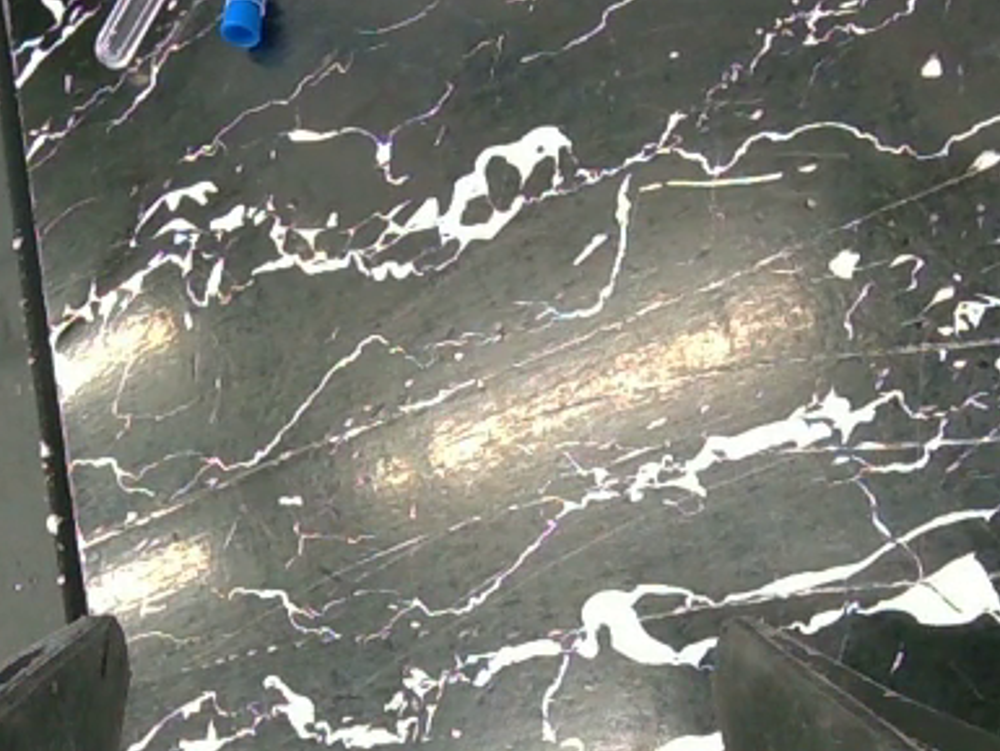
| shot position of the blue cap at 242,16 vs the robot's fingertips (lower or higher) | higher |
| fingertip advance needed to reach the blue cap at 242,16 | 10.0 inches |
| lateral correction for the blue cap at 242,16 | left |
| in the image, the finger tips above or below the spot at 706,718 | above |
